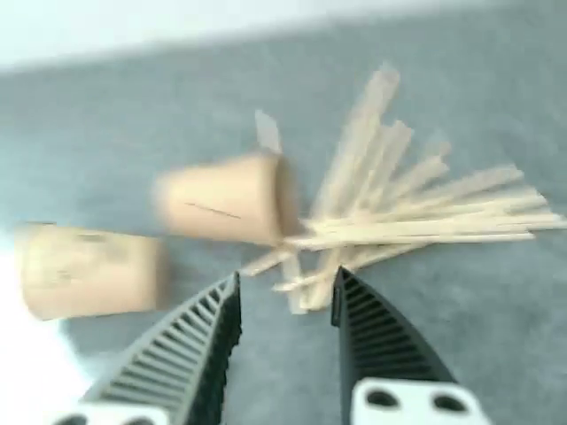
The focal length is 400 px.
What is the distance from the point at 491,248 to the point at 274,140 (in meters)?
0.179

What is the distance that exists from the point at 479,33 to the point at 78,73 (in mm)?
358

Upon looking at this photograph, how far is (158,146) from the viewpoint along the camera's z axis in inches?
13.34

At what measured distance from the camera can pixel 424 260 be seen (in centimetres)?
28.3

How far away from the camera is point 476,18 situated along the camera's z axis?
355mm

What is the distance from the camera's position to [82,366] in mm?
286

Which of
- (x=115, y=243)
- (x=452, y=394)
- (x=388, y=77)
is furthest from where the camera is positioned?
(x=388, y=77)

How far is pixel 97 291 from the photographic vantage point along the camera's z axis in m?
0.243

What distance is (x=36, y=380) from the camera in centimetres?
28.9

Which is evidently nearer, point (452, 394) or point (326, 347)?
point (452, 394)

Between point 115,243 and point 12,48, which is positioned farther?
point 12,48

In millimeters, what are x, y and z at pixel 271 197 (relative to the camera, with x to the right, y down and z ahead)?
(-3, -6, 248)

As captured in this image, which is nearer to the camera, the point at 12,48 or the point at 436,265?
the point at 436,265

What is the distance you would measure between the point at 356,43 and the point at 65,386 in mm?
352

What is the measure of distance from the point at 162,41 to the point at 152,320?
25.0 cm

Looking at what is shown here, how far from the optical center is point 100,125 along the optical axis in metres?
0.352

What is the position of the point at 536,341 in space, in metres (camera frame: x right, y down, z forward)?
(0.167, 0.086, 0.258)

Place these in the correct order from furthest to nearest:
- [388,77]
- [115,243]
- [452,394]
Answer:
[388,77]
[115,243]
[452,394]

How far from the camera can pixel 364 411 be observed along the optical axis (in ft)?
0.231

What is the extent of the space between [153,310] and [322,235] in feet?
0.431

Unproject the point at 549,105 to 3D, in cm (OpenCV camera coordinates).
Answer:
(21.8, -8.1, 32.0)

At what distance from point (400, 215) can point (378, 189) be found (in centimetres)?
2.5

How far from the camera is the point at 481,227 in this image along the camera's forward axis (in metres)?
0.290
